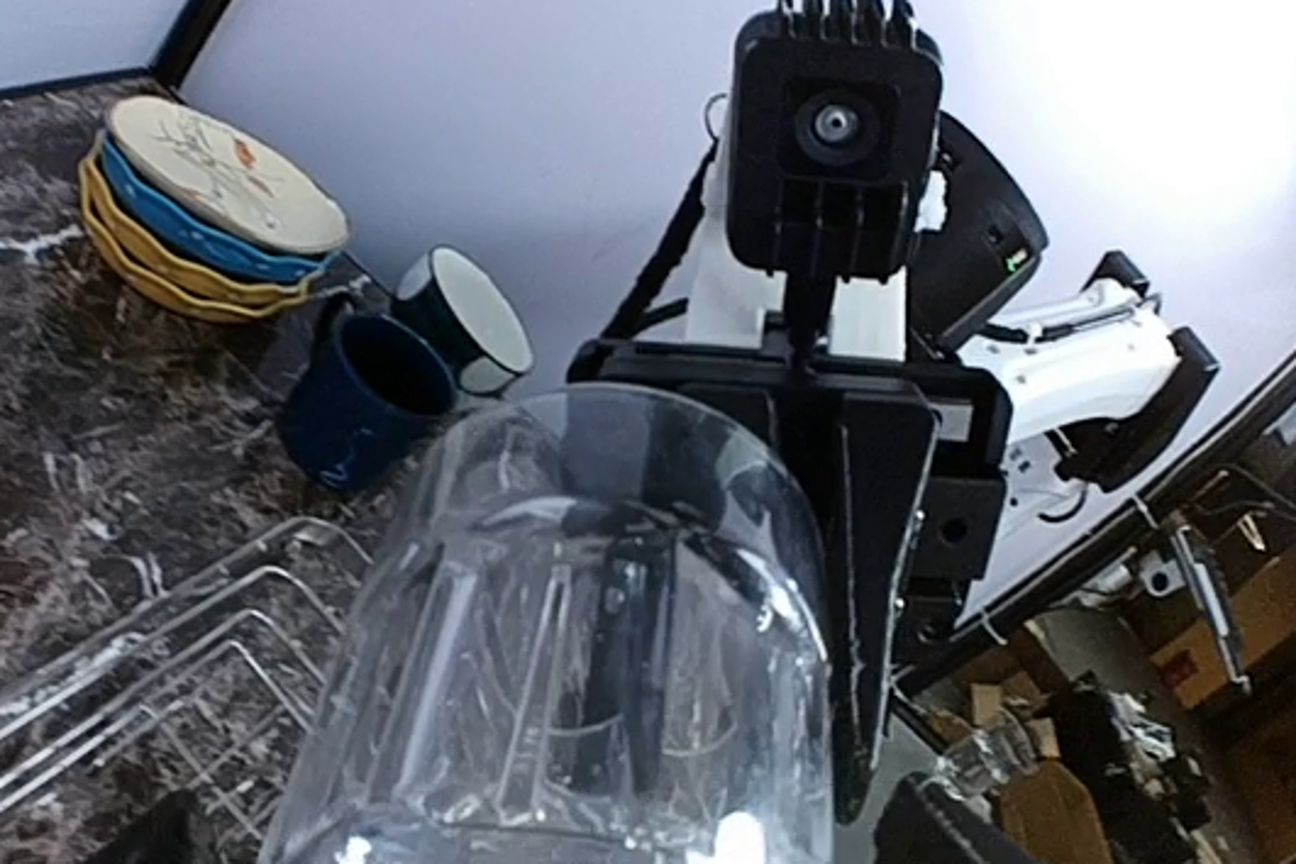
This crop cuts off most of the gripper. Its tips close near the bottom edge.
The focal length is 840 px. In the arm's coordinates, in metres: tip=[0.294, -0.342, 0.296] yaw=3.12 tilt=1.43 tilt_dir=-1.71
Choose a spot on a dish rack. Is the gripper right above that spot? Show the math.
Dish rack: at (196, 691)
Where the gripper would land: (550, 840)
Gap right in the picture ≈ 0.011 m (measured parallel to the ground, though from here the point appears left of the landing spot)
Gap up in the picture ≈ 0.174 m
Picture right, in the arm's axes = (cos(yaw), sin(yaw)) = (cos(3.12), sin(3.12)) = (-1.000, 0.022)
Picture up, in the arm's axes = (-sin(yaw), cos(yaw)) = (-0.022, -1.000)
Move = gap right · picture right + gap up · picture up = 0.011 · (-1.000, 0.022) + 0.174 · (-0.022, -1.000) = (-0.015, -0.174) m
Goal = tip + move = (0.294, -0.342) + (-0.015, -0.174) = (0.279, -0.516) m
Length of the move = √((-0.015)² + (-0.174)²) = 0.175 m
Lined up (within 0.02 m)? 0.175 ≥ 0.02, so no
